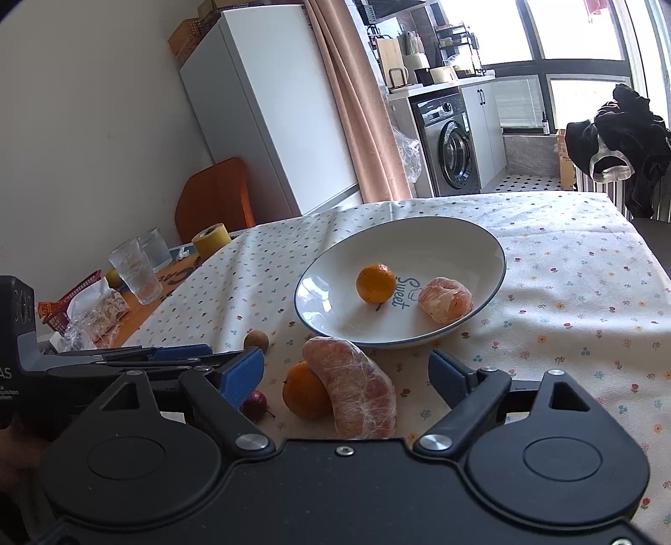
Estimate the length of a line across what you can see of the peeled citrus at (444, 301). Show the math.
Real size ≈ 3.7 cm
Edges: (430, 317), (461, 283)
Size in pixels = √((461 − 430)² + (317 − 283)²) = 46 px
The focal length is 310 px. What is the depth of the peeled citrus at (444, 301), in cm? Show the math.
Depth = focal length × real size / size in pixels = 310 × 3.7 / 46 = 24.9 cm
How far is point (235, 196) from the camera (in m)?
1.124
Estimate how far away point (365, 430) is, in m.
0.179
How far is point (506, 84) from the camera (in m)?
2.032
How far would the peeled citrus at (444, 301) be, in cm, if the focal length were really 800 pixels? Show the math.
Depth = focal length × real size / size in pixels = 800 × 3.7 / 46 = 64.3 cm
